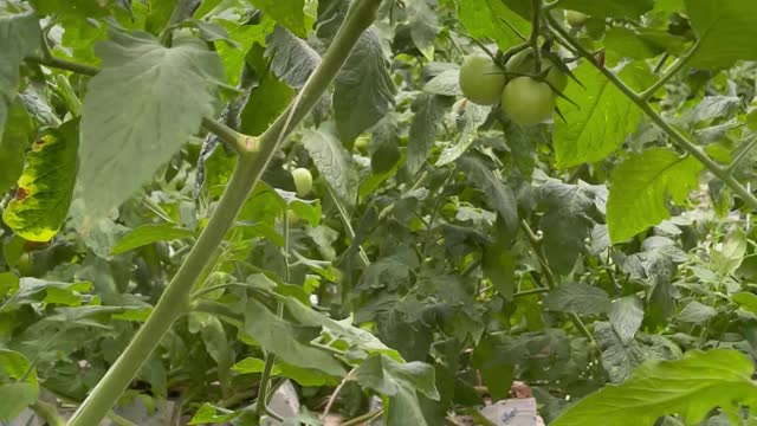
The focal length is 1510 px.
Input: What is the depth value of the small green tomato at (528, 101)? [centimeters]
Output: Roughly 129.6 centimeters.
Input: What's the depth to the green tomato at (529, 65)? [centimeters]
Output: 132.6 centimeters, roughly.
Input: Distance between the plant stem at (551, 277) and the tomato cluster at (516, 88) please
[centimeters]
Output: My estimate is 78.2 centimeters.
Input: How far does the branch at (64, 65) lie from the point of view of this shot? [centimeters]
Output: Approximately 111.5 centimeters.
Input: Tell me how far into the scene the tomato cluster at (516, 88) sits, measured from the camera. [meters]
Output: The depth is 1.304 meters.
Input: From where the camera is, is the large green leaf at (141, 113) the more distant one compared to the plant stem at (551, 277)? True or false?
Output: false
